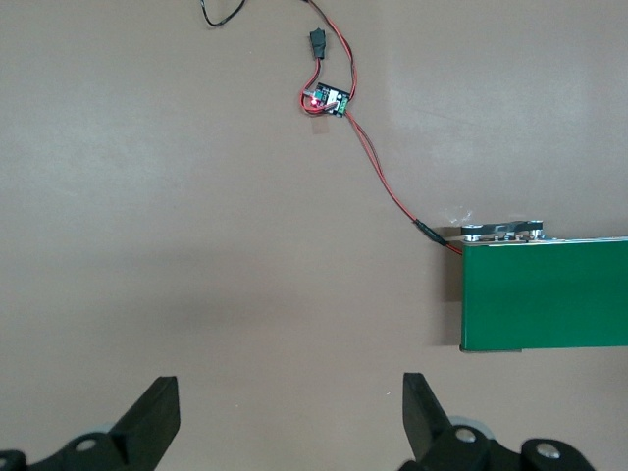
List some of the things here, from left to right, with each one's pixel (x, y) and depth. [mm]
black wire connector: [317, 36], 524 mm
small circuit board: [324, 94], 540 mm
black wire connector: [430, 233], 571 mm
green battery pack: [519, 293], 512 mm

